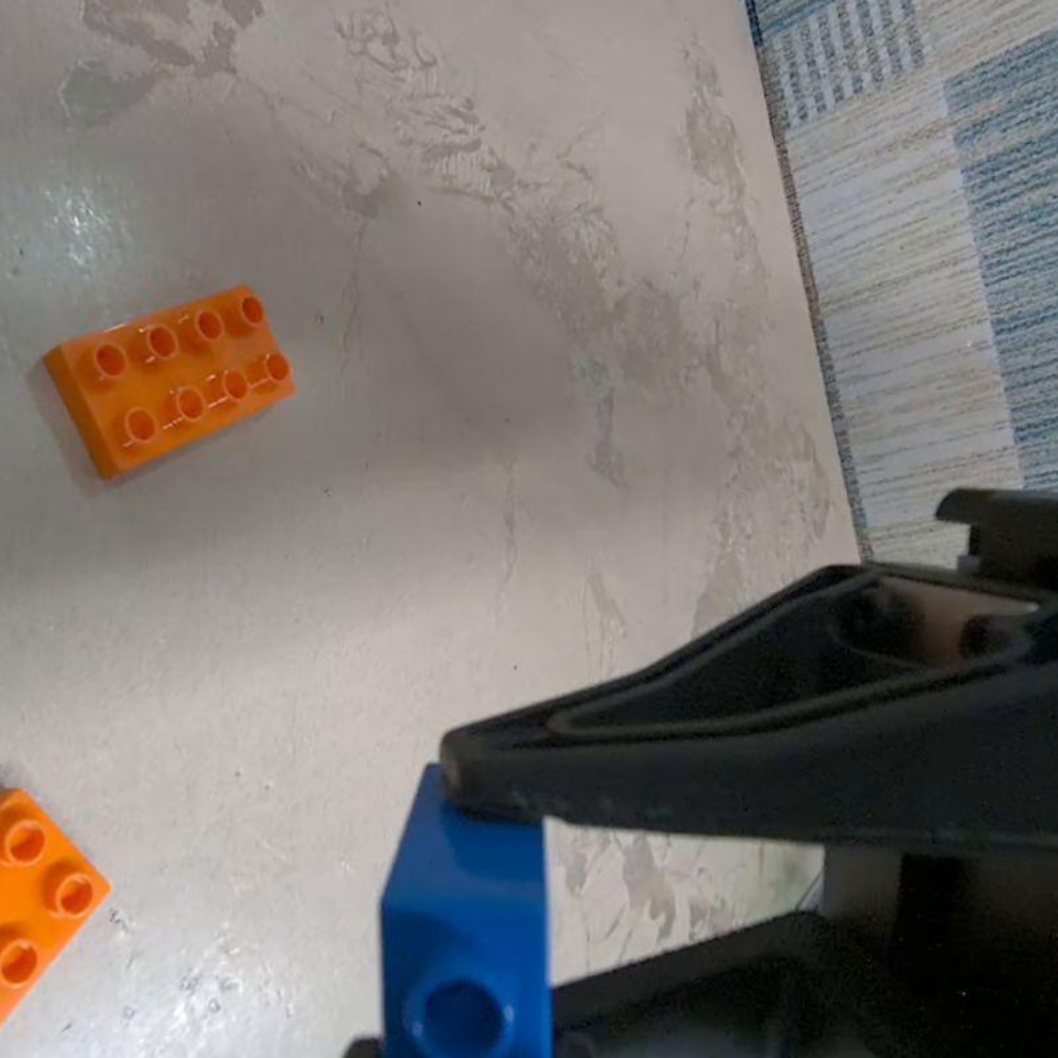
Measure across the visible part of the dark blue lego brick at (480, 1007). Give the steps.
Actual span: about 1.6 cm
Opposite edges: (382, 1010), (551, 1005)
Apparent span = sqrt((551 - 382)^2 + (1010 - 1005)^2) = 169 px
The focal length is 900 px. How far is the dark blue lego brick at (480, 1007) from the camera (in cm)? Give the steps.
Depth = focal length * actual span / apparent span = 900 * 1.6 / 169 = 8.5 cm
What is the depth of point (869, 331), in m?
0.661
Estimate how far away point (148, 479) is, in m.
0.237
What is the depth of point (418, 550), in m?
0.308
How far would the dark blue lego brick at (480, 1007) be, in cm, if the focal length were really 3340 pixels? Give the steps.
Depth = focal length * actual span / apparent span = 3340 * 1.6 / 169 = 31.6 cm
